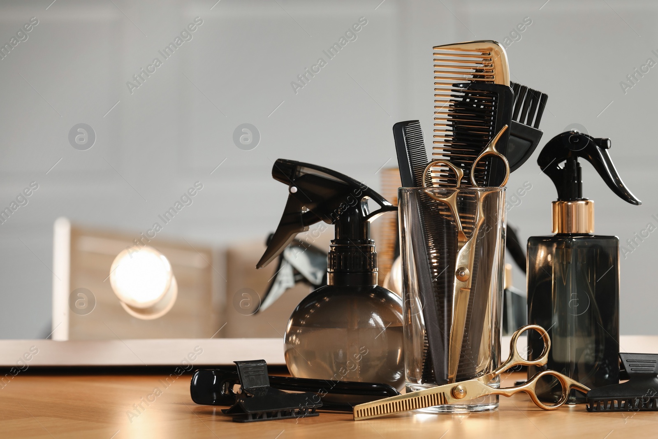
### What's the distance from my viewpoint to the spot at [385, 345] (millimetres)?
631

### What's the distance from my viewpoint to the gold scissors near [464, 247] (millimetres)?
587

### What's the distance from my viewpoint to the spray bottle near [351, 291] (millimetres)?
643

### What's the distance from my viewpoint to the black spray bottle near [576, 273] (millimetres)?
618

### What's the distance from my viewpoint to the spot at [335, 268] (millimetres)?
654

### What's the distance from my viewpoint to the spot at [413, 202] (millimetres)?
601

